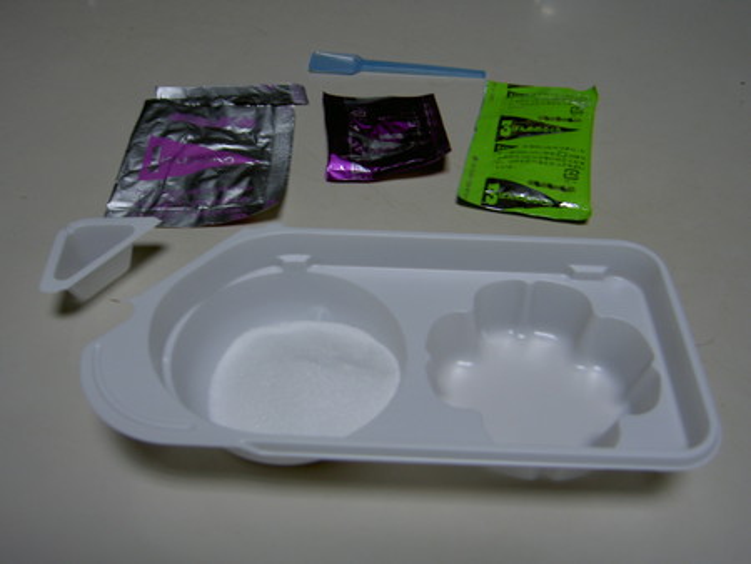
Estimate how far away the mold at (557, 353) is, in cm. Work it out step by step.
Opposite edges: (429, 374), (659, 375)
Physical size ≈ 5.8 cm
Size in the image = √((659 − 429)² + (375 − 374)²) = 230 px
Focal length ≈ 740 px
Distance = focal length × physical size ÷ size in the image = 740 × 5.8 ÷ 230 = 18.7 cm
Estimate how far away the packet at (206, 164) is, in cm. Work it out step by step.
Opposite edges: (105, 215), (303, 87)
Physical size ≈ 8.8 cm
Size in the image = √((303 − 105)² + (215 − 87)²) = 236 px
Distance = focal length × physical size ÷ size in the image = 740 × 8.8 ÷ 236 = 27.6 cm
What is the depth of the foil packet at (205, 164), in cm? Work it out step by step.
Opposite edges: (105, 214), (304, 88)
Physical size ≈ 8.8 cm
Size in the image = √((304 − 105)² + (214 − 88)²) = 236 px
Distance = focal length × physical size ÷ size in the image = 740 × 8.8 ÷ 236 = 27.6 cm
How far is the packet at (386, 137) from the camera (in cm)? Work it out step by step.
Opposite edges: (325, 137), (448, 137)
Physical size ≈ 4.6 cm
Size in the image = 448 − 325 = 123 px
Distance = focal length × physical size ÷ size in the image = 740 × 4.6 ÷ 123 = 27.7 cm
